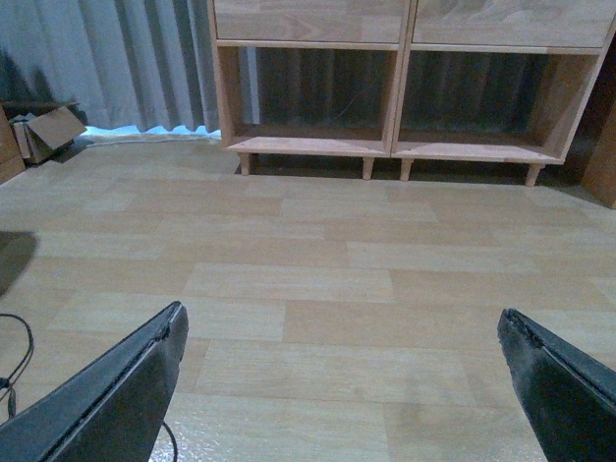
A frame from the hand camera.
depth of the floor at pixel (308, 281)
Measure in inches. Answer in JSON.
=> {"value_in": 37.0}
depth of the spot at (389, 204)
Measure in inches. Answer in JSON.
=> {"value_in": 50.6}
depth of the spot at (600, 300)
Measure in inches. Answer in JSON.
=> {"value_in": 35.4}
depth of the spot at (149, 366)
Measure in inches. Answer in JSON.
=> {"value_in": 3.2}
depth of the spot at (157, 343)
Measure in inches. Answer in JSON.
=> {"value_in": 3.3}
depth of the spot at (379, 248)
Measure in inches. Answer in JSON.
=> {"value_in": 41.9}
